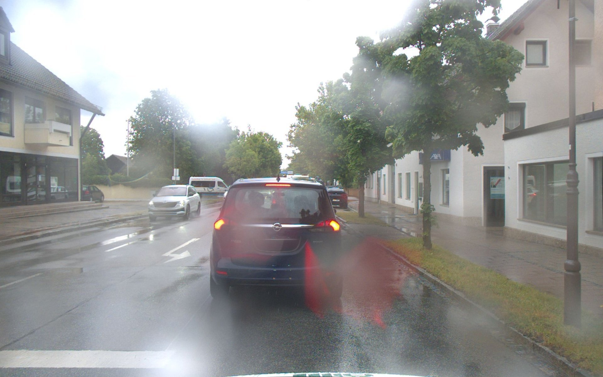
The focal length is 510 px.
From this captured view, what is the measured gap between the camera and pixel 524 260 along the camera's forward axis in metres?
10.6

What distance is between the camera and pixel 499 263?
10366mm

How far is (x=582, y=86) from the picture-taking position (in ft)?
17.3

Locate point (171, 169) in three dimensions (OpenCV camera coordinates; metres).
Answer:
(-13.52, -1.51, 50.76)

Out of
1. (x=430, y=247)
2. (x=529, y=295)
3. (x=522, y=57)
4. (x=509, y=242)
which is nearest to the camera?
(x=529, y=295)

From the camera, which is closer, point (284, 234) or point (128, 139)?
point (284, 234)

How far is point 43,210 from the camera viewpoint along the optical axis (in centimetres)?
2623

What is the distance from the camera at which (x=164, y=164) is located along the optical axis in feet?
164

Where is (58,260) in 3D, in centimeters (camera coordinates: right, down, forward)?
(-530, 153, 1084)

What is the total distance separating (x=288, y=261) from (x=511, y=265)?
5.88m

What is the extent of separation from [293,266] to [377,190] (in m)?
43.5

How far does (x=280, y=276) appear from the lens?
20.3 feet

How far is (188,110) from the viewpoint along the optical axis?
5279 cm

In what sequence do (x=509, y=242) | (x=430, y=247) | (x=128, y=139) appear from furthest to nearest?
1. (x=128, y=139)
2. (x=509, y=242)
3. (x=430, y=247)

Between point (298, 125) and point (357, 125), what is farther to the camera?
point (298, 125)

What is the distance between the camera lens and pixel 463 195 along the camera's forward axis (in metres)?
20.4

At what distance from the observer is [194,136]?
5403cm

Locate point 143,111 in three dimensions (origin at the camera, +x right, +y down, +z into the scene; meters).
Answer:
(-16.57, -7.13, 51.58)

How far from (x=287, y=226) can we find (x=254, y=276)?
71cm

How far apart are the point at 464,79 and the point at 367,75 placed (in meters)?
12.5

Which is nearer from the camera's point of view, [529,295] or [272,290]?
[272,290]

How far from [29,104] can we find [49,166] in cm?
342

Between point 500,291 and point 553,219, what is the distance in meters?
7.06
